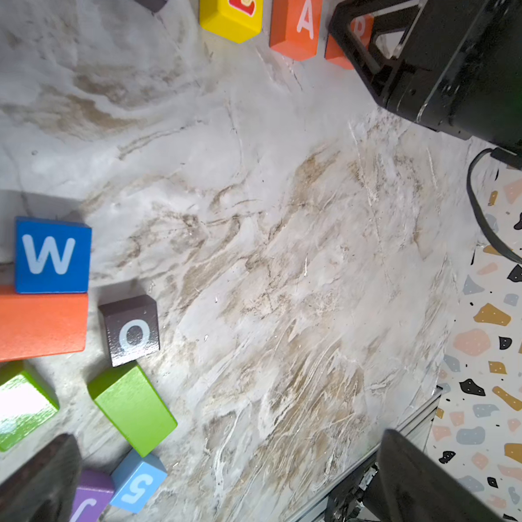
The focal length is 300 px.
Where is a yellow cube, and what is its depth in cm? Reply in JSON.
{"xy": [230, 19], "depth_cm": 15.1}
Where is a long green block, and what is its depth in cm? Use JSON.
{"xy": [123, 394], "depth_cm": 17.2}
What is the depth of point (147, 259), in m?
0.176
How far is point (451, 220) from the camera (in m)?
0.449
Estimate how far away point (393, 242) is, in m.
0.354
